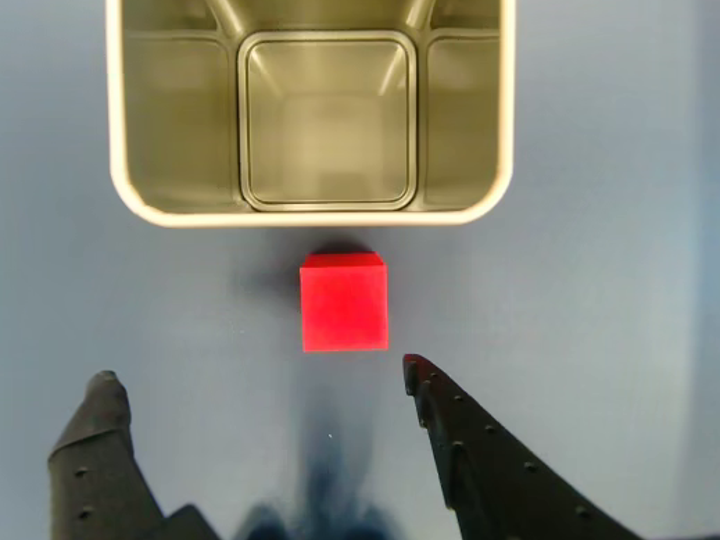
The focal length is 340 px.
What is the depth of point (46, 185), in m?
0.168
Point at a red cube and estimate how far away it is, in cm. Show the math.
Position in the image: (343, 300)
Opposite edges: (301, 303), (385, 300)
Size in pixels = √((385 − 301)² + (303 − 300)²) = 84 px
Physical size ≈ 3.5 cm
Distance from the camera = focal length × physical size / size in pixels = 340 × 3.5 / 84 = 14.2 cm
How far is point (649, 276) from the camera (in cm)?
17.7
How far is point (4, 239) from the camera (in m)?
0.170
